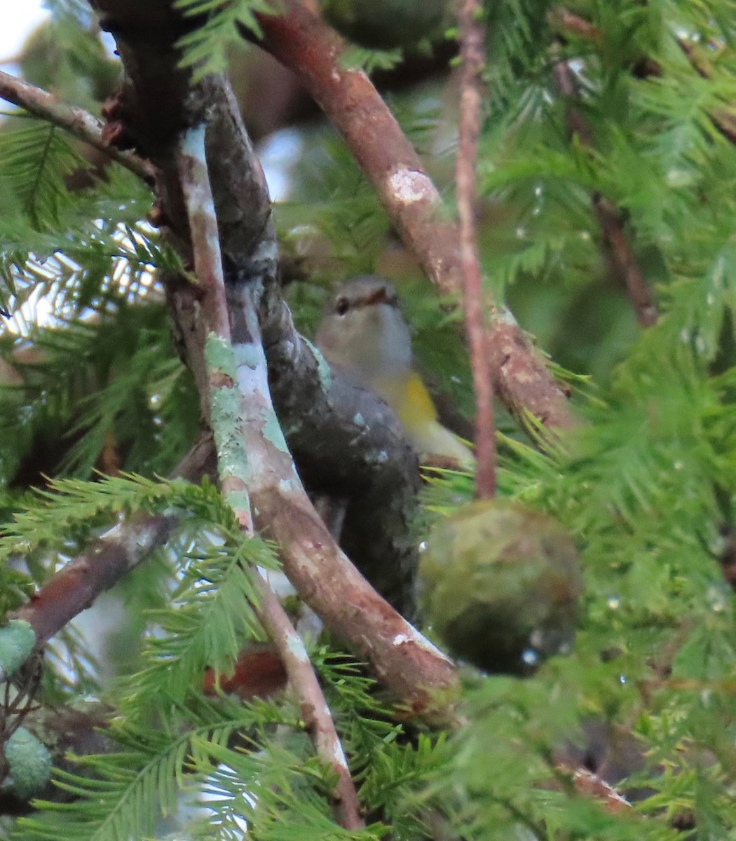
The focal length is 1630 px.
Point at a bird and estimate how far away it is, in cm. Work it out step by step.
Pixel: (386, 364)
Endpoints: (339, 286), (463, 468)
Size in the image = sqrt((463 - 339)^2 + (468 - 286)^2) = 220 px
Actual size ≈ 5.5 cm
Distance from the camera = focal length * actual size / size in the image = 1630 * 5.5 / 220 = 40.8 cm
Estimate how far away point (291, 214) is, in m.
0.336
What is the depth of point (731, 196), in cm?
16.9
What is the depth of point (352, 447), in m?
0.279
